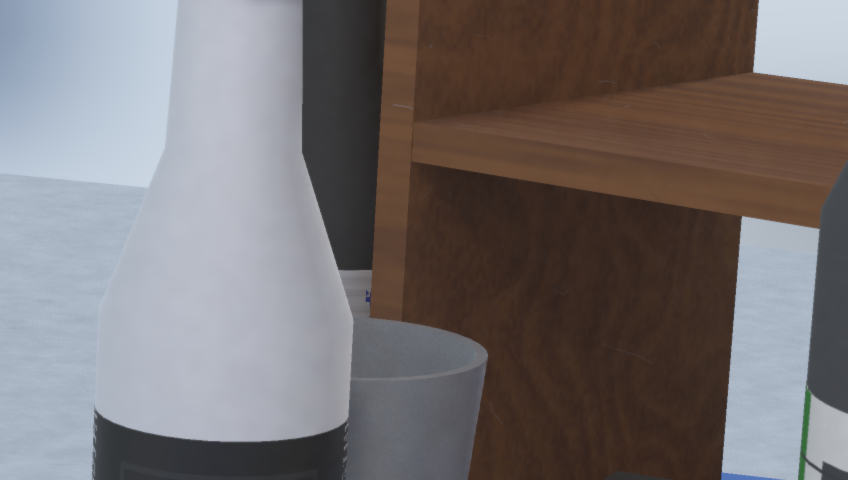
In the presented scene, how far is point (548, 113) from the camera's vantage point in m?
0.848

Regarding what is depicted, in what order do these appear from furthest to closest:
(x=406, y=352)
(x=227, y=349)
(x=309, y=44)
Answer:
(x=309, y=44), (x=406, y=352), (x=227, y=349)

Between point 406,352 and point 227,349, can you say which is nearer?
point 227,349

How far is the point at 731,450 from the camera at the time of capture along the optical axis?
3.801 m

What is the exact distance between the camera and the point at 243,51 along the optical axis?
635 mm

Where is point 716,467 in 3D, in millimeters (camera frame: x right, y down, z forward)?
(105, 81, 1004)

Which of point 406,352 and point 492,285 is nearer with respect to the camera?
point 406,352

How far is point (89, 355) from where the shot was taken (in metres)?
4.135

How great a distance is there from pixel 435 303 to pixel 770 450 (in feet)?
9.920

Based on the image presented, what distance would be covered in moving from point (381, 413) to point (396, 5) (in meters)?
0.153

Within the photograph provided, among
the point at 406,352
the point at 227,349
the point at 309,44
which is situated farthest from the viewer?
the point at 309,44

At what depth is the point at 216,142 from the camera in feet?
2.093

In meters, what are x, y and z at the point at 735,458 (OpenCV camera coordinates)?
(0.417, 0.293, 3.761)

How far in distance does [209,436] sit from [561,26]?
0.277 m

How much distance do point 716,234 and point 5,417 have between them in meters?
2.865

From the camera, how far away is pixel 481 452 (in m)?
0.872

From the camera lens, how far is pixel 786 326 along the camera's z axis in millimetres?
4620

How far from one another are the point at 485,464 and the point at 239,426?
0.815ft

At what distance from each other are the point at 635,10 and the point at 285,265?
0.979ft

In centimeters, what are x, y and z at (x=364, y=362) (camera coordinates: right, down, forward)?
(-1.6, 3.4, 77.5)

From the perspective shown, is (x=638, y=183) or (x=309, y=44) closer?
(x=638, y=183)

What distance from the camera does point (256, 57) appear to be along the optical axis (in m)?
0.636

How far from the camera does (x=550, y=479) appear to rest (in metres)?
0.909
